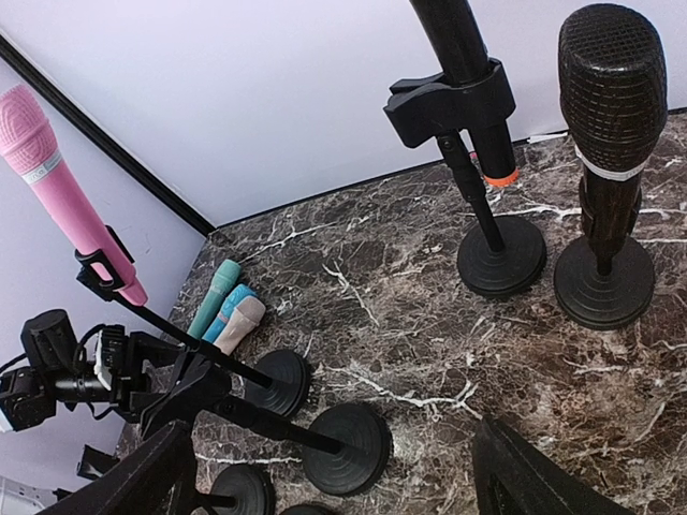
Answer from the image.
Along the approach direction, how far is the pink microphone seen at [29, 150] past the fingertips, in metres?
Estimated 0.143 metres.
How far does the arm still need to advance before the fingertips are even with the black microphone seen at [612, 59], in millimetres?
The black microphone seen at [612, 59] is 34 millimetres ahead.
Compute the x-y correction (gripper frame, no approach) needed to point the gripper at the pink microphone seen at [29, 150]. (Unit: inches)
To center the pink microphone seen at [29, 150] on the tool axis, the gripper moves 8.6 inches to the left and 2.9 inches up.
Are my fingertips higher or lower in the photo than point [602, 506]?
The fingertips are higher in the photo.
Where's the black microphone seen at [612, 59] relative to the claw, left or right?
Going by the photo, right.
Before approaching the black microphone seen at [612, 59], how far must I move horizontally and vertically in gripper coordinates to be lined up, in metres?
In the tool frame, pointing the fingers straight at the black microphone seen at [612, 59] calls for a shift of 0.084 metres to the right and 0.108 metres up.
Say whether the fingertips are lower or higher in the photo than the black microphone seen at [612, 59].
The fingertips are lower in the photo.
